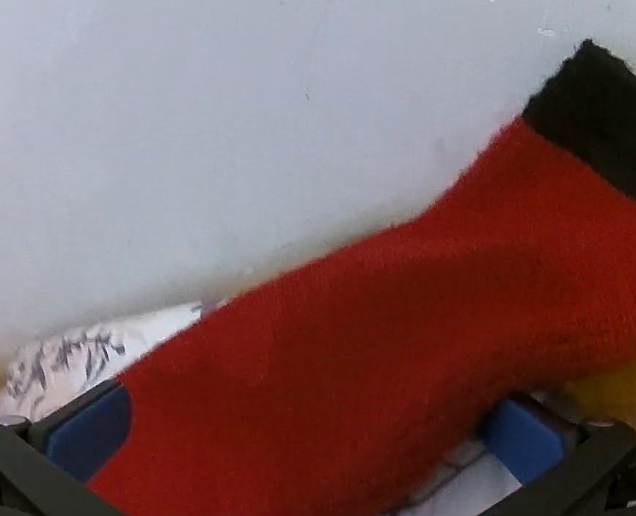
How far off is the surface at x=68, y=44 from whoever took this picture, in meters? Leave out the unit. 0.214
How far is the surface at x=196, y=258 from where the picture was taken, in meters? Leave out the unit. 0.311
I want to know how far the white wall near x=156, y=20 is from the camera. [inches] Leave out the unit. 7.9
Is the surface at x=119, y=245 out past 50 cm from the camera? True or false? false
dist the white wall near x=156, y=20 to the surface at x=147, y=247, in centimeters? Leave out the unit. 15.0
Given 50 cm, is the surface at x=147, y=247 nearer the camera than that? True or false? true
